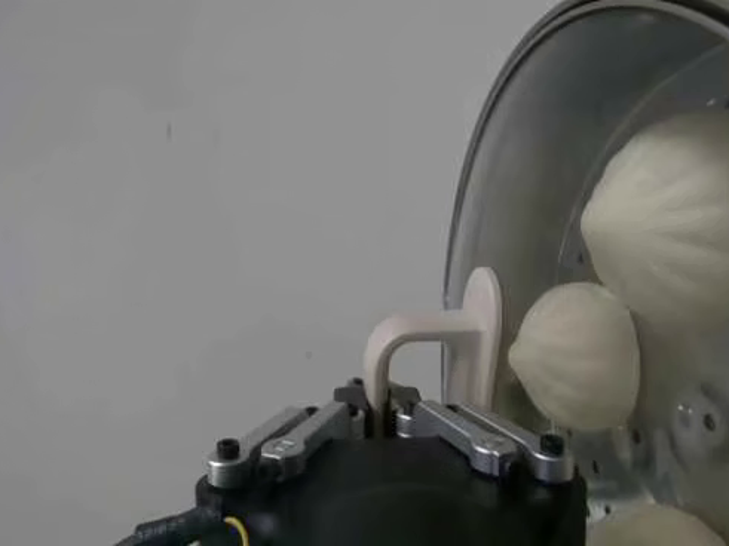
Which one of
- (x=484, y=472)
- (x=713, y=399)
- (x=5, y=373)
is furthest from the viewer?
(x=5, y=373)

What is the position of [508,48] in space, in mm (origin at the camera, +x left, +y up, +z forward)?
(-138, 217, 480)

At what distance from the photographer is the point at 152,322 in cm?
50.2

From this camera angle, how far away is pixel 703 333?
0.645 feet

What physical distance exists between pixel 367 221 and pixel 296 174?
0.09m

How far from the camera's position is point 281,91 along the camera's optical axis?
473 millimetres

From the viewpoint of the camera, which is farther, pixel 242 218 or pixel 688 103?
pixel 242 218

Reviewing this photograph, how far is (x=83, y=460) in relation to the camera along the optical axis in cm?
51.9

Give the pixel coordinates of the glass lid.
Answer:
[501, 178]

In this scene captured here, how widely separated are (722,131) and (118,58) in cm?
49.3

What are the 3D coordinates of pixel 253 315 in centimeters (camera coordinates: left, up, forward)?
(11.6, -4.4, 50.6)

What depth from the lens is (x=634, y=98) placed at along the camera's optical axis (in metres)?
0.21

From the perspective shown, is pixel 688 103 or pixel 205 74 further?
pixel 205 74

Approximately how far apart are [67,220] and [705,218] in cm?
52.5

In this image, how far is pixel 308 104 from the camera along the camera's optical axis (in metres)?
0.48

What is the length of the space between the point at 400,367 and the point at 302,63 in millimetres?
324

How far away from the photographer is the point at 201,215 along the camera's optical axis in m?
0.49

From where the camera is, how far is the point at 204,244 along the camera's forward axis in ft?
1.62
